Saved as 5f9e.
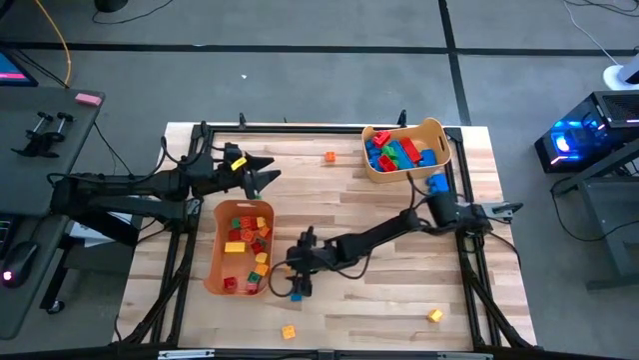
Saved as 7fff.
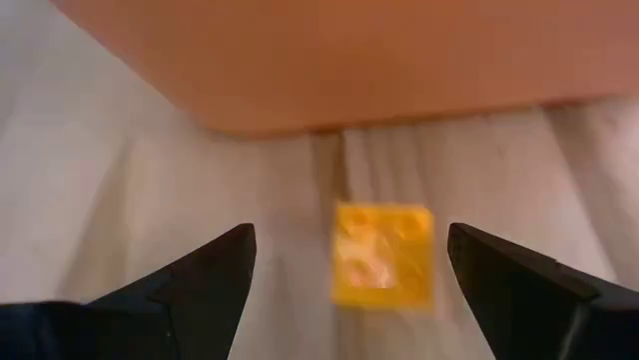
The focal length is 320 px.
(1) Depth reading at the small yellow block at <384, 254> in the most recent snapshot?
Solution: Around 10.3 cm.
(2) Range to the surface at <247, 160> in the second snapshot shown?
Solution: 14.6 cm.
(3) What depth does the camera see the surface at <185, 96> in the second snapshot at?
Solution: Looks like 11.5 cm.
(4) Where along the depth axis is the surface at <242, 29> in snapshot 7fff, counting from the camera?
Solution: About 9.0 cm from the camera.
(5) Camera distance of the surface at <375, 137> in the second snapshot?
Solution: The camera is 14.5 cm from the surface at <375, 137> in the second snapshot.
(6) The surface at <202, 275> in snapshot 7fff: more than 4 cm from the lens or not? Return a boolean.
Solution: true
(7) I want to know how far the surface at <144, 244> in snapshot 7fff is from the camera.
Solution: Close to 13.4 cm.
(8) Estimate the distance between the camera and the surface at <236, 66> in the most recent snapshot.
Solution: Somewhere near 10.2 cm.
